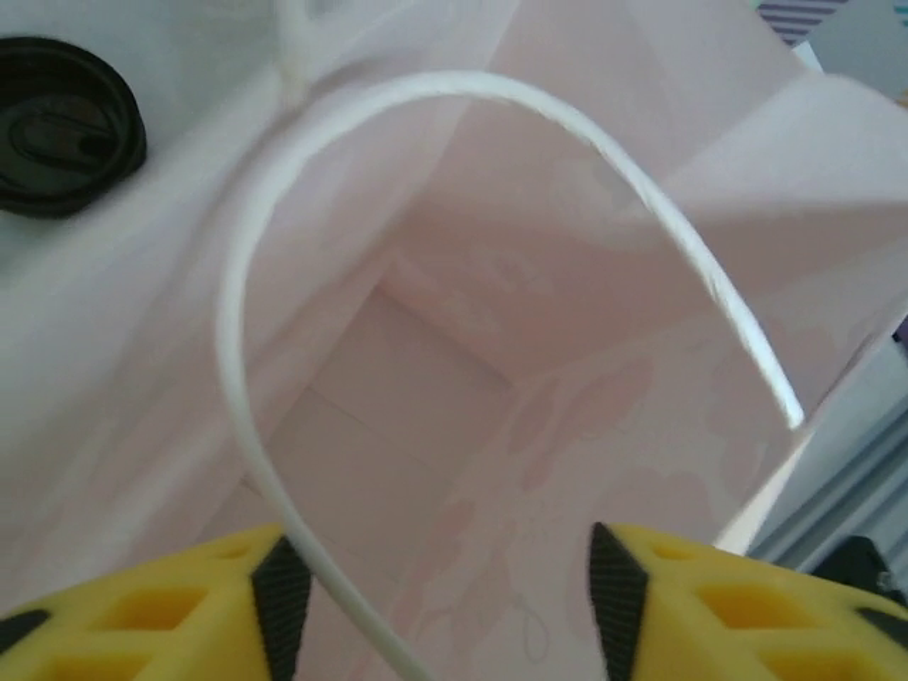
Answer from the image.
> Vector, fingertips to the black lid, camera axes x right, y down, z forward, inches.
(-7.8, -6.0, 7.8)
